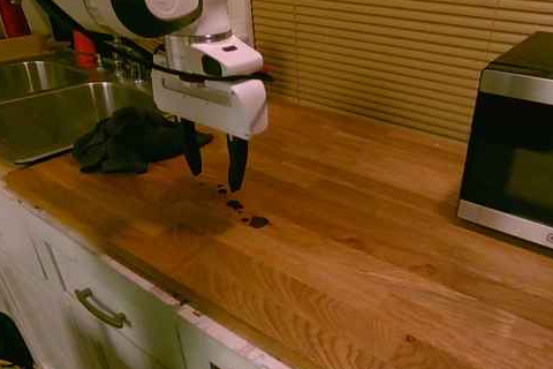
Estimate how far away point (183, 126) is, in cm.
66.8
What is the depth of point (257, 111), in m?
0.573
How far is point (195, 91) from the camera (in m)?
0.612
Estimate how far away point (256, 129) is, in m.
0.579
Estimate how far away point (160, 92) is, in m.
0.658
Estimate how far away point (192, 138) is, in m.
0.680
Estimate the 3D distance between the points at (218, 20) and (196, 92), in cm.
10.4
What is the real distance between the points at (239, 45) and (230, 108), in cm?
8.0
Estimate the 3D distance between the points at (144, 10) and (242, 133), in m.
0.181
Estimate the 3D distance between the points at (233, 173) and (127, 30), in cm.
23.0
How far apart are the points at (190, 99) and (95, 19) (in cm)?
16.1
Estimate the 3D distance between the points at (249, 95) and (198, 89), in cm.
9.1
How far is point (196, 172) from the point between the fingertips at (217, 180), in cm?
4.0
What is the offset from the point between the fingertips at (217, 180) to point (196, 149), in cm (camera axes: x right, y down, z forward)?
-3.2, -4.7, 0.1
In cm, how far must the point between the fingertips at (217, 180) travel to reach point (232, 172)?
6.0
